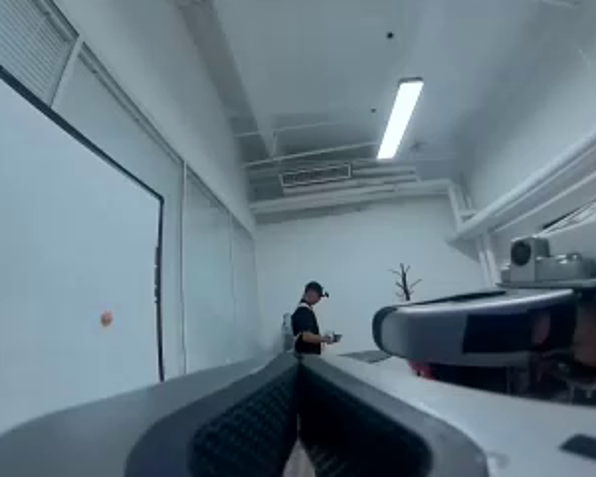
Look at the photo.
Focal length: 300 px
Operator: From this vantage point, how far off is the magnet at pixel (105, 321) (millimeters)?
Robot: 602 millimeters
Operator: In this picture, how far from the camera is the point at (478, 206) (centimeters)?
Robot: 388.5 centimeters
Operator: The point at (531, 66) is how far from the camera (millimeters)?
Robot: 2401 millimeters
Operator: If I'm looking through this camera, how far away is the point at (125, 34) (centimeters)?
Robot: 123.6 centimeters
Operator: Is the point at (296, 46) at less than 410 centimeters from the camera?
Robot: Yep
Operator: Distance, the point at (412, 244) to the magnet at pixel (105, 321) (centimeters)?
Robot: 418.4 centimeters
